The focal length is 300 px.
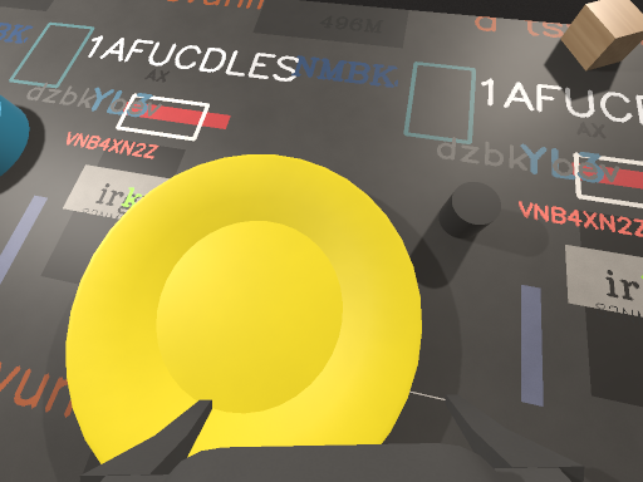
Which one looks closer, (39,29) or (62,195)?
(62,195)

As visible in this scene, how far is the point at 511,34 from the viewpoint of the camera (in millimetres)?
278

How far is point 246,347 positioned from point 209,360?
2.6 cm

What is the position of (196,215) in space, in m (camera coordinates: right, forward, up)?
(-0.093, 0.222, 0.019)

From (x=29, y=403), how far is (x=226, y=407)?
13.2cm

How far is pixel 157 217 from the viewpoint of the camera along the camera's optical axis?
217 millimetres

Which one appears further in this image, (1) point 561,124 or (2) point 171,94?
(2) point 171,94

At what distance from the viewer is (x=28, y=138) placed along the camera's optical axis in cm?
26.6

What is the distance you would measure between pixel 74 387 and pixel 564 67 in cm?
44.2

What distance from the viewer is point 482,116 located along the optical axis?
250 mm

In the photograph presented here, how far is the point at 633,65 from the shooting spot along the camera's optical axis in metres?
0.259

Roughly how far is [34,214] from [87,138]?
7.6 centimetres

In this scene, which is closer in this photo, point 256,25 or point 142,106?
point 142,106

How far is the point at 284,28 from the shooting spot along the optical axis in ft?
0.969

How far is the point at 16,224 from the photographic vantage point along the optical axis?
0.782ft

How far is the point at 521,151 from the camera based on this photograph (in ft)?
0.778

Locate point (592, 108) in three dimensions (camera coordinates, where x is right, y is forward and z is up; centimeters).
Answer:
(22.4, 24.7, 11.0)
